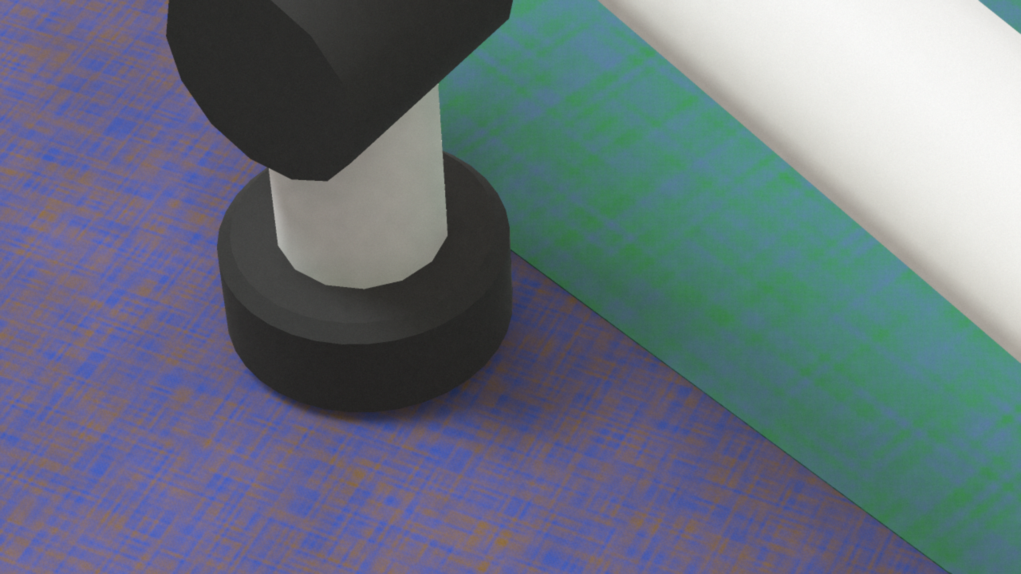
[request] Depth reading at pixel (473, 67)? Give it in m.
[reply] ~0.909 metres
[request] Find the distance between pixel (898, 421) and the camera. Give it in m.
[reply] ~0.804 metres
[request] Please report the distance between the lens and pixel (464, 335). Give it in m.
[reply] ~0.802 metres
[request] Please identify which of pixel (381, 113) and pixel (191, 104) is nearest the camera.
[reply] pixel (381, 113)
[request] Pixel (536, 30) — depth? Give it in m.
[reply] ~0.920 metres
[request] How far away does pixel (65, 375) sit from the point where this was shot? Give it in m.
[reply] ~0.826 metres
